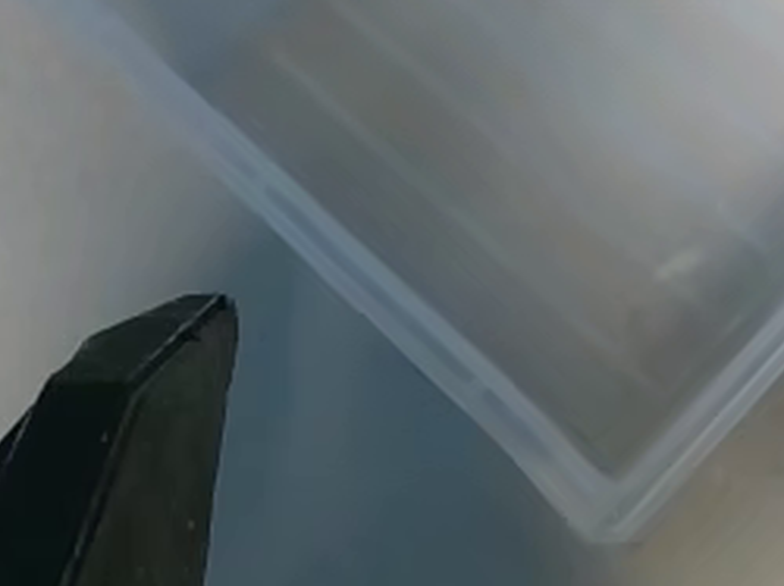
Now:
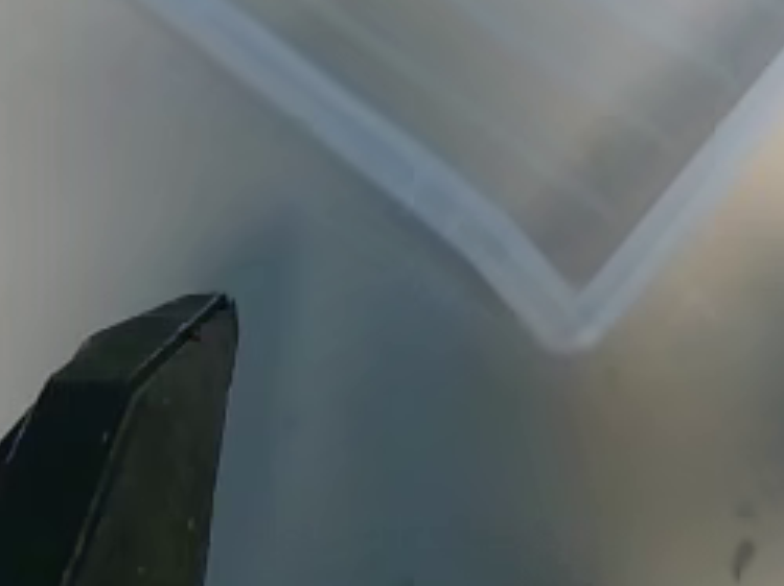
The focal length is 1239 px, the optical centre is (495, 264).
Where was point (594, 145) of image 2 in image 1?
[634, 309]
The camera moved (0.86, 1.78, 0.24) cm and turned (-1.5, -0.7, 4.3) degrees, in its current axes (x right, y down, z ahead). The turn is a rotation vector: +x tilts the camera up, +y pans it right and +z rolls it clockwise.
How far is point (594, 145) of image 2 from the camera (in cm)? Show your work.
In image 1: (634, 309)
Lens distortion: small
Corrected for the turn = (634, 309) rotated by (1.5, 0.7, -4.3) degrees = (651, 265)
Disparity in y = 265 − 145 = 120 px
Pixels from centre = 265 − 264 = 1 px
Depth = (focal length × move down − pixels from centre × move ahead) / disparity = (1239 × 1.78 − 1 × 0.24) / 120 = (2205.42 − 0.24) / 120 = 2205.18 / 120 = 18.4 cm
